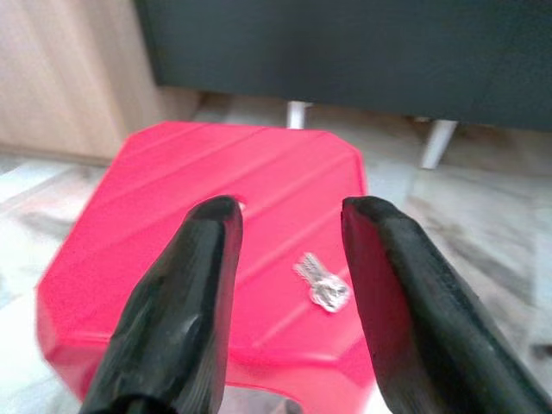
Q: Which has the larger depth value, the keys located at (321, 283) or point (37, 174)?
A: Point (37, 174).
Q: What is the depth value of point (86, 64)?
A: 26.3 in.
Q: Estimate how far from the lens point (266, 367) is.
A: 8.0 in.
Q: Need depth of point (181, 231) from the camera.
A: 2.8 in.
Q: Estimate the camera's range to point (367, 216).
A: 3.1 in.
